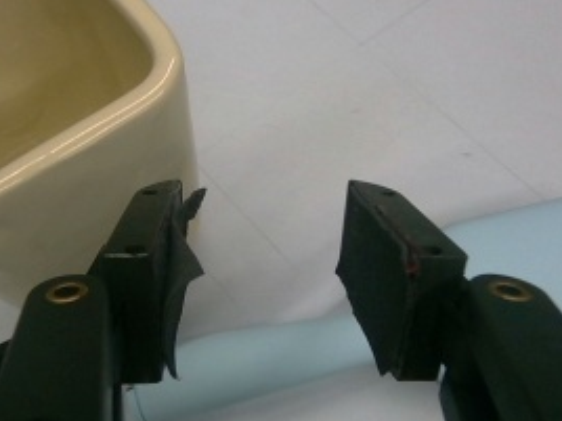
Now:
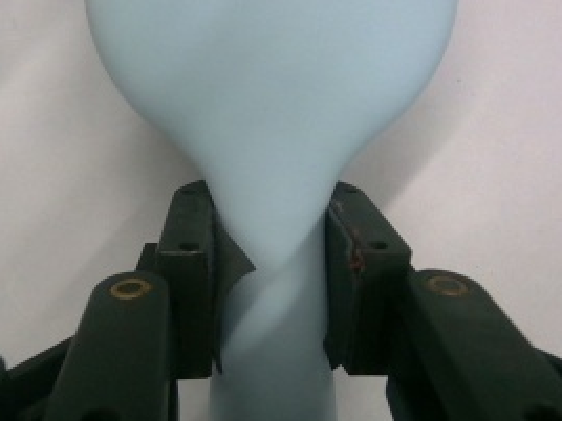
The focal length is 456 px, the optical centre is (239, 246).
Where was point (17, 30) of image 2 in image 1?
[286, 287]
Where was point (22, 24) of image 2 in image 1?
[289, 284]
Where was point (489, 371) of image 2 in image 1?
on the gripper
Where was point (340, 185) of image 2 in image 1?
on the gripper
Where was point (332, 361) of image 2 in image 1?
on the gripper
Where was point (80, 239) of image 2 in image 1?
out of view
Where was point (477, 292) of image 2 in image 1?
on the gripper
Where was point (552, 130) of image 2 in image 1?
out of view
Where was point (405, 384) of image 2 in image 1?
on the gripper
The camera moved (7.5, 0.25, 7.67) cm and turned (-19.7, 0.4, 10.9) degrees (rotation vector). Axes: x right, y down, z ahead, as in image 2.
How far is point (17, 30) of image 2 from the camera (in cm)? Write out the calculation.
In image 1: (286, 287)
Lens distortion: small
Without the rotation = (286, 287) rotated by (19.7, -0.4, -10.9) degrees = (276, 119)
Parallax in x = 276 − 17 = 259 px
Pixels from centre = 276 − 239 = 37 px
Depth = (focal length × move right − pixels from centre × move ahead) / parallax = (456 × 7.5 − 37 × 7.67) / 259 = (3420 − 283.79) / 259 = 3136.21 / 259 = 12.1 cm
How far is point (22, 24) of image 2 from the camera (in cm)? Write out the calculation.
In image 1: (289, 284)
Lens distortion: small
Without the rotation = (289, 284) rotated by (19.7, -0.4, -10.9) degrees = (279, 115)
Parallax in x = 279 − 22 = 257 px
Pixels from centre = 279 − 239 = 40 px
Depth = (focal length × move right − pixels from centre × move ahead) / parallax = (456 × 7.5 − 40 × 7.67) / 257 = (3420 − 306.8) / 257 = 3113.2 / 257 = 12.1 cm
